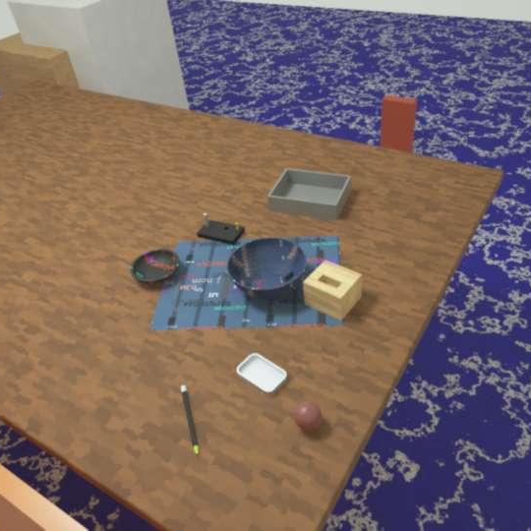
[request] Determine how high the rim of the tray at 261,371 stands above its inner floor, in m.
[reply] 0.008 m
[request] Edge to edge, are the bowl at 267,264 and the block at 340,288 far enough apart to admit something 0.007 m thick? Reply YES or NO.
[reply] YES
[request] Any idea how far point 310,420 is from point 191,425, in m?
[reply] 0.176 m
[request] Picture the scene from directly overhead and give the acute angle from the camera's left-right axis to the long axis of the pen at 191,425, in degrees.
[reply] 74 deg
